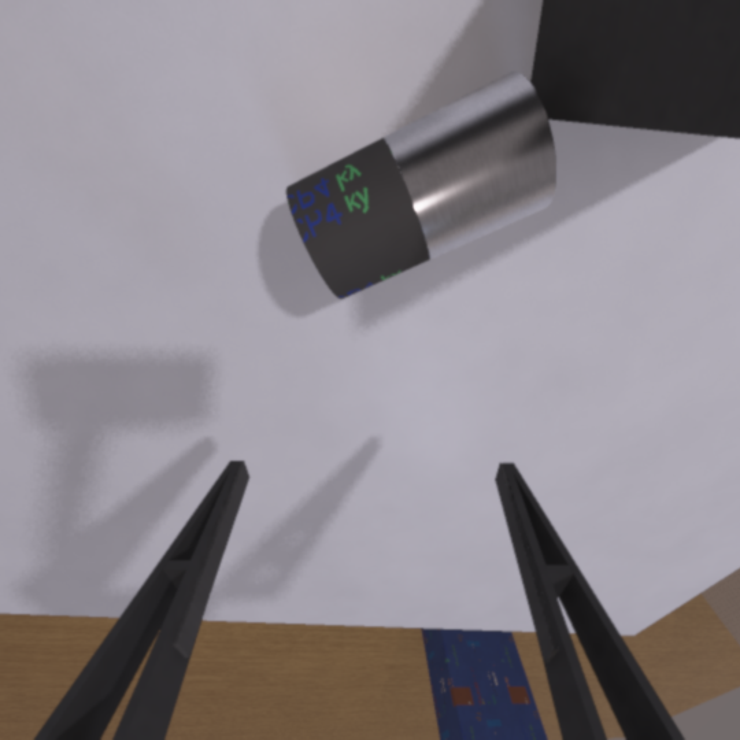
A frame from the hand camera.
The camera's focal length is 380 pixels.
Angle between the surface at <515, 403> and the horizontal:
0 degrees
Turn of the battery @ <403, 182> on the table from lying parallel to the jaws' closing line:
23 degrees
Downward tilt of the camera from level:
54 degrees
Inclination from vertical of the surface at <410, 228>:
84 degrees
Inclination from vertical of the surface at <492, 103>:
33 degrees
